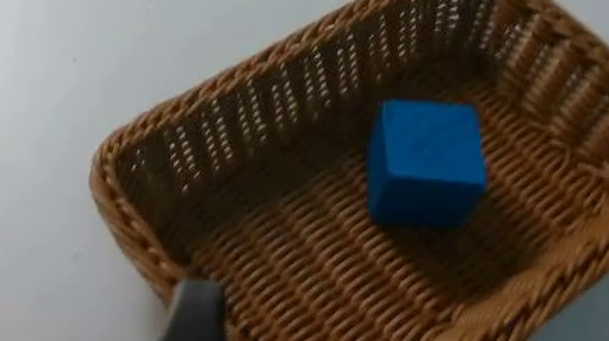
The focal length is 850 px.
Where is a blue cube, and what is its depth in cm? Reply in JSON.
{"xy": [427, 179], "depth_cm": 43.2}
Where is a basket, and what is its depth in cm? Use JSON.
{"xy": [234, 186], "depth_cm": 48.9}
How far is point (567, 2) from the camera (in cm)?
59.4
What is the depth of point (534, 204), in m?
0.488
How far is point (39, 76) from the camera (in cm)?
54.3
